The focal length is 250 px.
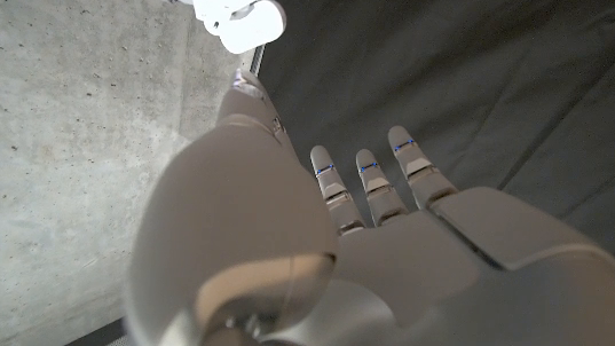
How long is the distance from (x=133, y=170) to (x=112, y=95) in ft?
0.782

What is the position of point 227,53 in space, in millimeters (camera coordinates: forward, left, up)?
(850, 260, 361)

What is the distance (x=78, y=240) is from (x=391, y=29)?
1083 mm

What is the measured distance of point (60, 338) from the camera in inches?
40.94

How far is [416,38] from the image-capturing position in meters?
0.500

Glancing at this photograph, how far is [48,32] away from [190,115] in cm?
36.1

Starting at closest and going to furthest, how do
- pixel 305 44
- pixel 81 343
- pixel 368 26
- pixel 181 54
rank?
pixel 368 26 < pixel 305 44 < pixel 181 54 < pixel 81 343

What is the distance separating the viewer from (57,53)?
0.599 m

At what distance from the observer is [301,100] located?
0.740m

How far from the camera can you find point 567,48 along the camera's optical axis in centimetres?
35.7

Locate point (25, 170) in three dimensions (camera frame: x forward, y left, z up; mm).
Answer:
(681, 694, 7)

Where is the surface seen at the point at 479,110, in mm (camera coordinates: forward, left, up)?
(451, -320, 107)

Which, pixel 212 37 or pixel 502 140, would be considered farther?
pixel 212 37

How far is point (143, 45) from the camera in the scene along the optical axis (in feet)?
2.272

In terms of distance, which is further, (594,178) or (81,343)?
(81,343)

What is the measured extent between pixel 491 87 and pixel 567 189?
197 mm

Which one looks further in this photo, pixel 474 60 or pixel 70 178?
pixel 70 178

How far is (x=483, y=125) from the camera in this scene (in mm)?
450

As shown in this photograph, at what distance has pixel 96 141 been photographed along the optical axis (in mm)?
746

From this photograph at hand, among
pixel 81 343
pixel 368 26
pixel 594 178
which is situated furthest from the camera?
pixel 81 343

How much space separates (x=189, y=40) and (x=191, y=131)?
27.9 cm

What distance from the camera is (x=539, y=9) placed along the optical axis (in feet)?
1.210

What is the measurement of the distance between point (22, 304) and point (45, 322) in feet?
0.442
